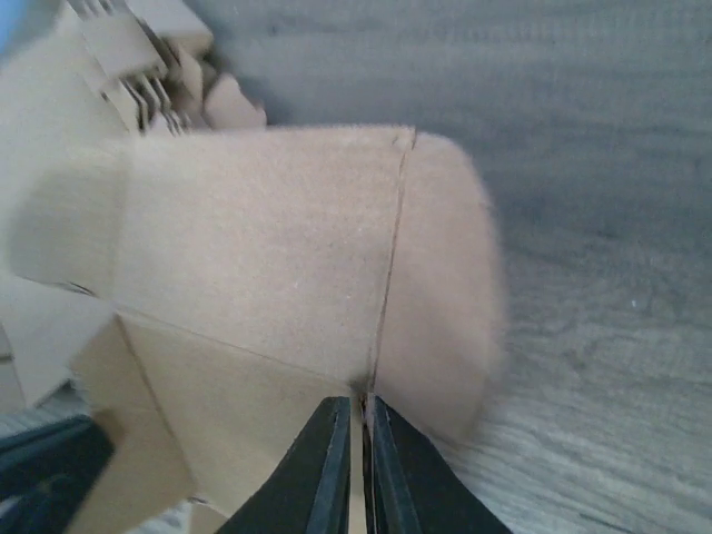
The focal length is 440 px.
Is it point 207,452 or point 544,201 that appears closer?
point 207,452

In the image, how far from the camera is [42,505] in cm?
13.7

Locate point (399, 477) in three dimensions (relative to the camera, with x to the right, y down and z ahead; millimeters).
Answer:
(7, 32, 65)

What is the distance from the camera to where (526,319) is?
0.850ft

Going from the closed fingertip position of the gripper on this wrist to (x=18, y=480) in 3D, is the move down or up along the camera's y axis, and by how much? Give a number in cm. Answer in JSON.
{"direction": "down", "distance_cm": 2.8}

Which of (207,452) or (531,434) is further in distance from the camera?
(531,434)

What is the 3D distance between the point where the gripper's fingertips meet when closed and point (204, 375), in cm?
7.4

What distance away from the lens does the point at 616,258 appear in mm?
255

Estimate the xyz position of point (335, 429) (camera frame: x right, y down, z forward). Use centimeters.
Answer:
(-0.3, 2.9, 7.8)

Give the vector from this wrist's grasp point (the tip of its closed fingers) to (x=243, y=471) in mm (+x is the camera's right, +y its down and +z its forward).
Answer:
(-43, 41, 64)

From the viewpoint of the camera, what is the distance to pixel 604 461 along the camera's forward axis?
22.6 centimetres

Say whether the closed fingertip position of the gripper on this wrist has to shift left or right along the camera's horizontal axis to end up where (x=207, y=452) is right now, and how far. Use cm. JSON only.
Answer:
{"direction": "left", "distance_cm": 5.8}

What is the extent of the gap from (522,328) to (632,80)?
0.184 meters

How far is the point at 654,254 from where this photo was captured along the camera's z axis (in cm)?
25.0

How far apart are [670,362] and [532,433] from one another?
83mm

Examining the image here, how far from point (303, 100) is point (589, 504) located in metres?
0.340

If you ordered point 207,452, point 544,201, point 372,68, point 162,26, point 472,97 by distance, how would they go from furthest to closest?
point 162,26 → point 372,68 → point 472,97 → point 544,201 → point 207,452

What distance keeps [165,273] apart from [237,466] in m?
0.076

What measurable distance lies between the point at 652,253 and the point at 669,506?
133 mm

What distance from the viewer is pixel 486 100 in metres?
0.313

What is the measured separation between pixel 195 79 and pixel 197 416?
319mm

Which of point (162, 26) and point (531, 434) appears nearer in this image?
point (531, 434)

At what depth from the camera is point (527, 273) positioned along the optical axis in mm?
267

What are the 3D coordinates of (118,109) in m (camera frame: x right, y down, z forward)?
(-0.214, -0.143, 0.391)

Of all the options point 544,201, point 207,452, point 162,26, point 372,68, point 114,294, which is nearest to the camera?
point 114,294

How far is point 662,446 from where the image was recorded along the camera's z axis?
8.70 inches

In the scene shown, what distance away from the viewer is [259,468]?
15.4cm
